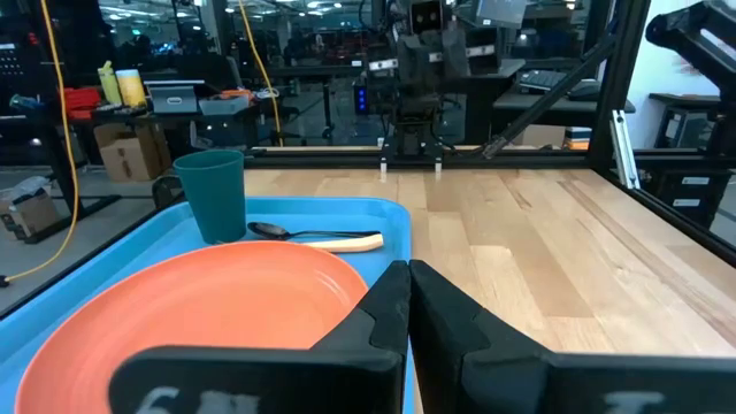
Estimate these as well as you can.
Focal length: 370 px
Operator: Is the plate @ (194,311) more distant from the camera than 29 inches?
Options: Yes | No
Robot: No
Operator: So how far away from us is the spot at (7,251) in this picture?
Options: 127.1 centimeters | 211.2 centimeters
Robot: 211.2 centimeters
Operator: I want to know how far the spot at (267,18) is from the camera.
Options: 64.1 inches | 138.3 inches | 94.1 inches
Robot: 138.3 inches
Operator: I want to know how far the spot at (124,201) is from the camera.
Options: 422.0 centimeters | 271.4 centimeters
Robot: 271.4 centimeters
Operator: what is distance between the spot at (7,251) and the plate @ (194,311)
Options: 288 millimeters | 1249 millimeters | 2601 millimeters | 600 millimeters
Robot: 2601 millimeters
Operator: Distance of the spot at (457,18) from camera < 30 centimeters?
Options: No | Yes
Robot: No
